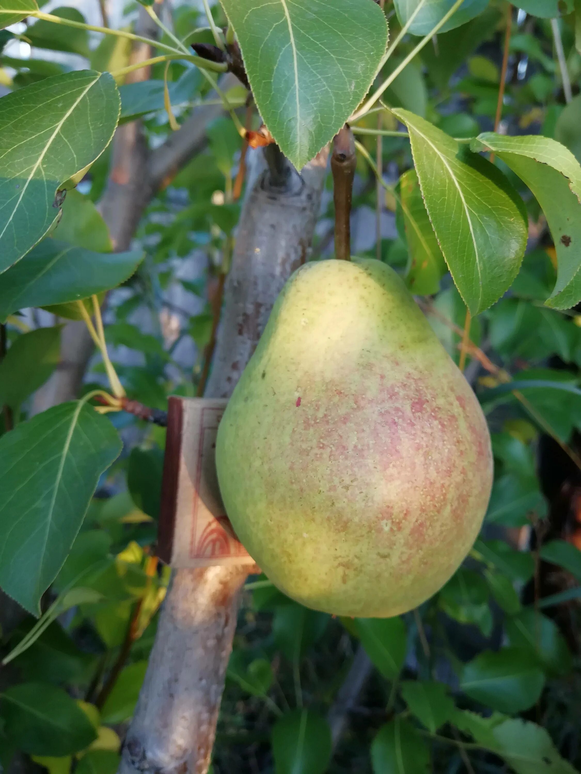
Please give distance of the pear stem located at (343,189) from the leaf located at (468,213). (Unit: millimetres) 44
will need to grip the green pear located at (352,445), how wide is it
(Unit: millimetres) 81
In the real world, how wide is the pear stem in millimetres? 6
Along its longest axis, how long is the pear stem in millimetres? 41
